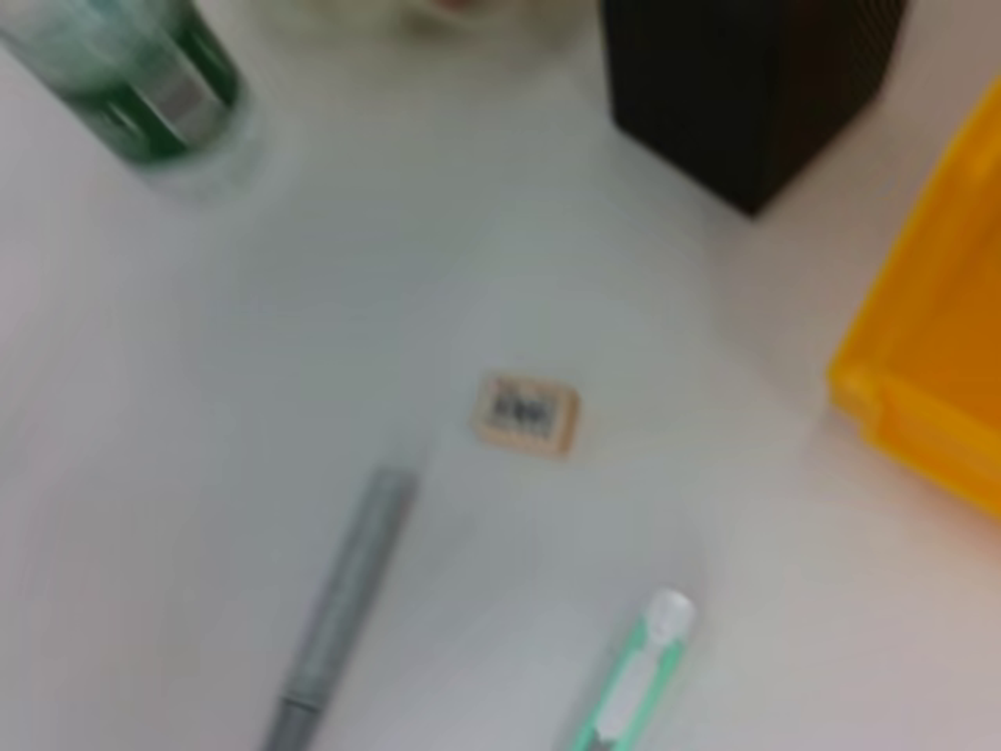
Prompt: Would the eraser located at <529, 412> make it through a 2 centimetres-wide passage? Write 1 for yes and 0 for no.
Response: 0

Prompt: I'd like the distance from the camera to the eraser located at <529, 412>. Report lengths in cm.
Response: Somewhere near 31.9 centimetres.

